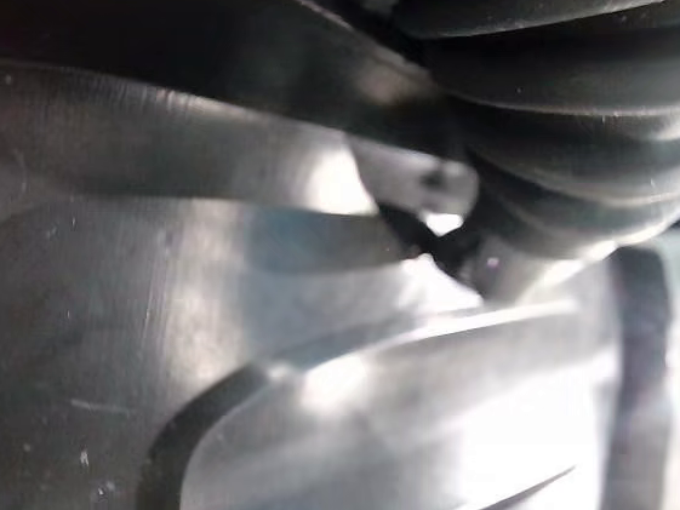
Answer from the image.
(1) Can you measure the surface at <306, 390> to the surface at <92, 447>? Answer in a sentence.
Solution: As the crow flies, the surface at <306, 390> to the surface at <92, 447> is 4.6cm.
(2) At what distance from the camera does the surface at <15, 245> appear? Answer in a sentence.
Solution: The range from the camera to the surface at <15, 245> is 6.4cm.
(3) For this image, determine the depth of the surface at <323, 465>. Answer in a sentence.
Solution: Relative to the camera, the surface at <323, 465> sits at a depth of 9.6cm.
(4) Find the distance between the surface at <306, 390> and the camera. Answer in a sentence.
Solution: The distance from the camera to the surface at <306, 390> comes out to 9.4cm.
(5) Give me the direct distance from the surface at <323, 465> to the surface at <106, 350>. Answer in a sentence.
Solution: Taking depth into account, the surface at <323, 465> and the surface at <106, 350> are 6.0cm apart.
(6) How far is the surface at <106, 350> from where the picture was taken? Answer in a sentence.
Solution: The estimated depth of the surface at <106, 350> from the camera is 7.3cm.
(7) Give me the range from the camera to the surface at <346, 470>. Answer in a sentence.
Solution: In this image, the depth of the surface at <346, 470> is roughly 10.0cm.
